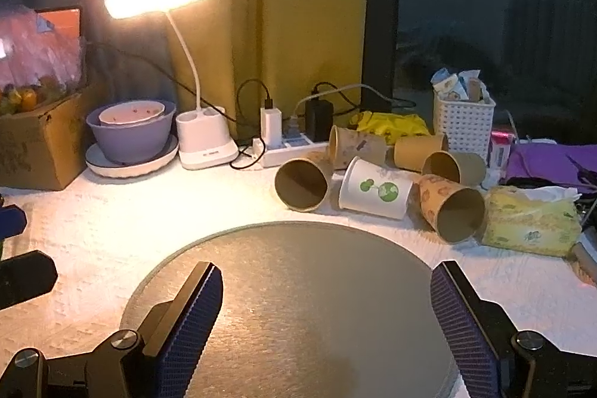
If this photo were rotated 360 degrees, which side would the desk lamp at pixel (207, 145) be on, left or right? Left.
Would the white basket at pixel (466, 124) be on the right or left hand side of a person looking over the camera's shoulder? Right.
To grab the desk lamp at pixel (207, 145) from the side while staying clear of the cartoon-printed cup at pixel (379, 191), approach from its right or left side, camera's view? Left.
